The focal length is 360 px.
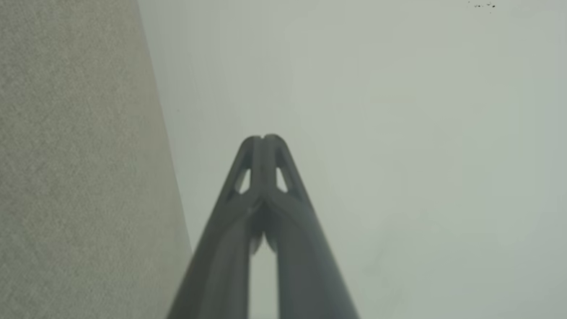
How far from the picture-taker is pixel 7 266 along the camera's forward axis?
180 mm

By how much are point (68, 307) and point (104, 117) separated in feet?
0.43

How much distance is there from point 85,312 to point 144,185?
0.12 meters

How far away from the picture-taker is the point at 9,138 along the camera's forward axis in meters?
0.17

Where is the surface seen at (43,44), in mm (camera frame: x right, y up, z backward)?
(-138, 66, -189)

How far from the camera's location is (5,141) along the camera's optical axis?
0.17 meters

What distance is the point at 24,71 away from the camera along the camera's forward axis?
0.18 metres

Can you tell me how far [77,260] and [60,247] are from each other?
0.074 ft

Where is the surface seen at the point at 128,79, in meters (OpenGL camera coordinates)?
(-0.136, 0.070, -0.299)

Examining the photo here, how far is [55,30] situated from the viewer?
0.20m

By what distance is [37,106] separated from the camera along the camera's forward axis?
0.19 m

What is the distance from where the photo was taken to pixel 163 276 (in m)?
0.41

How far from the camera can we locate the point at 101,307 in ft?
0.90

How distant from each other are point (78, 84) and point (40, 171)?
0.06m

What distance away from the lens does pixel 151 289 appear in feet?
1.23

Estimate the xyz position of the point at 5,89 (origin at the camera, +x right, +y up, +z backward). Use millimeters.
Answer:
(-139, 34, -166)
